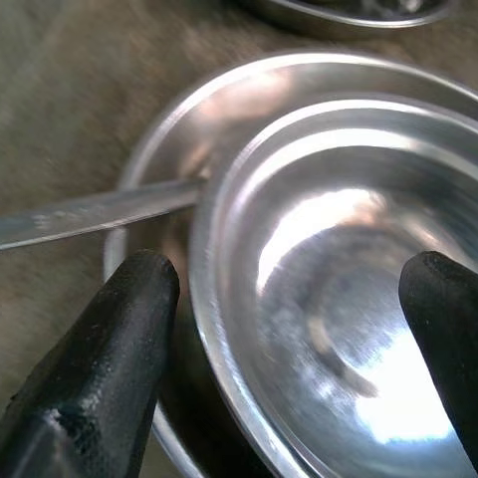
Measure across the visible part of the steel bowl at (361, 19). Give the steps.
Actual size ≈ 9.6 cm
Edges: (264, 19), (440, 19)
Size in the image = 440 - 264 = 176 px
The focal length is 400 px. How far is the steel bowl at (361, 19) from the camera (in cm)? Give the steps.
Depth = focal length * actual size / size in the image = 400 * 9.6 / 176 = 21.8 cm
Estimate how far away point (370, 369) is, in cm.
14.1
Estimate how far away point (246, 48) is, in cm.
21.4
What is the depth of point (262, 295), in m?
0.144
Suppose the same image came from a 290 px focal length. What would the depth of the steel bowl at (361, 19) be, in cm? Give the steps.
Depth = focal length * actual size / size in the image = 290 * 9.6 / 176 = 15.8 cm
